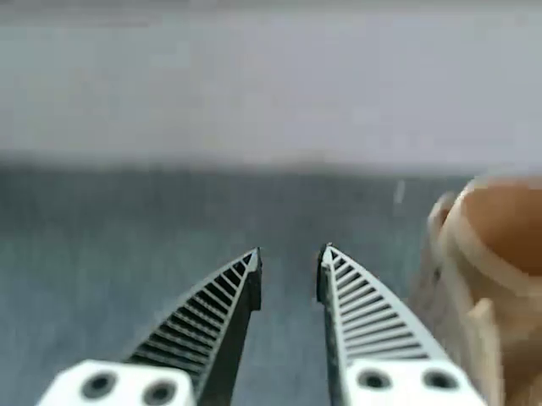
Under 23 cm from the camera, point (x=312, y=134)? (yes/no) No.
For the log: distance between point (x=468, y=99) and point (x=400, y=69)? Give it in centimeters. Approx. 8.7 cm.
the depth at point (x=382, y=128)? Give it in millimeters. Approx. 470 mm.
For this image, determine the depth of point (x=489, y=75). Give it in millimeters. Approx. 416 mm.
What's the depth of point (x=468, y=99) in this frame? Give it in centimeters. Approx. 43.5 cm.
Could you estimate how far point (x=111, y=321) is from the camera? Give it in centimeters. Approx. 36.2 cm.
